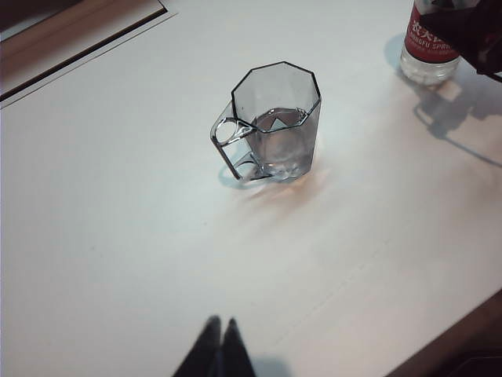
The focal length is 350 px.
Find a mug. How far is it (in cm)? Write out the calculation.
Position in the image: (277, 118)
Edges: (258, 179), (272, 63)
Span in the image = sqrt((272 - 258)^2 + (179 - 63)^2) = 117 px
Real span: about 12.1 cm
Distance = focal length * real span / span in the image = 350 * 12.1 / 117 = 36.2 cm
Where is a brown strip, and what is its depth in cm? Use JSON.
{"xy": [70, 39], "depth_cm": 56.6}
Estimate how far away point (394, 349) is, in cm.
30.1
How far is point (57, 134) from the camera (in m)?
0.477
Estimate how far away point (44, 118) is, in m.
0.495
